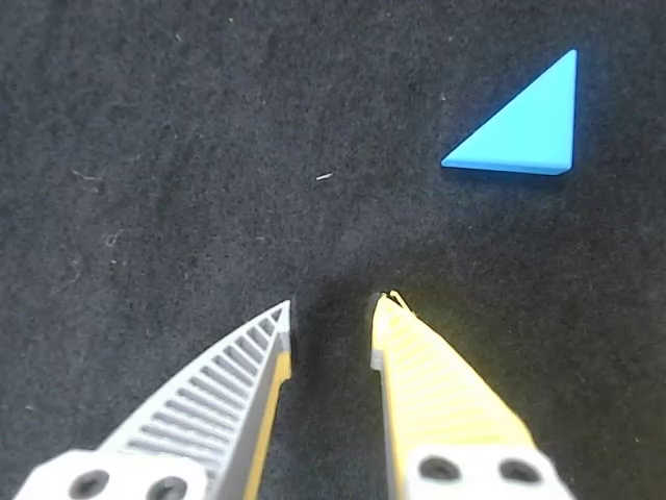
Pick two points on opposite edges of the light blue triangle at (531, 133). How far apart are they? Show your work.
Real span ≈ 2.4 cm
Edges: (506, 104), (564, 172)
Apparent span = √((564 - 506)² + (172 - 104)²) = 89 px
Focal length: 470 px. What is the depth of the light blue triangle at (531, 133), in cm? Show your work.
Depth = focal length · real span / apparent span = 470 · 2.4 / 89 = 12.7 cm
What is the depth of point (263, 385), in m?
0.10
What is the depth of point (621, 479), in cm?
13.9
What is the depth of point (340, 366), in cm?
13.5
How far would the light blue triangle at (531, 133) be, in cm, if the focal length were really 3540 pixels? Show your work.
Depth = focal length · real span / apparent span = 3540 · 2.4 / 89 = 95.5 cm
